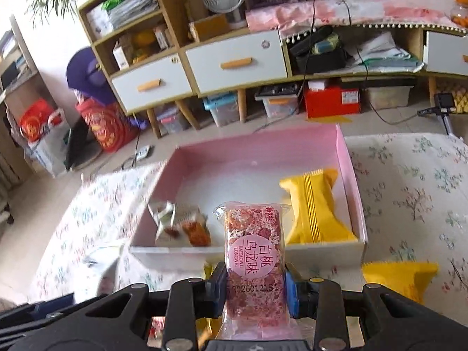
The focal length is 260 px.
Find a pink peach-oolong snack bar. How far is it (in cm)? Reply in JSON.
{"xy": [254, 251], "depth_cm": 12.7}
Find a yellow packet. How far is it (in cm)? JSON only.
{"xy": [311, 213], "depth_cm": 23.6}
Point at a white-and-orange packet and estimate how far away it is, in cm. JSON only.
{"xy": [181, 223], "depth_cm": 26.5}
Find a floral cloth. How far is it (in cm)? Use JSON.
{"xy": [449, 199], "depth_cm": 25.6}
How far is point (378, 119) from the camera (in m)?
0.896
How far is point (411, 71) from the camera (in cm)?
72.4
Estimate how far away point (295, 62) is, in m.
0.835
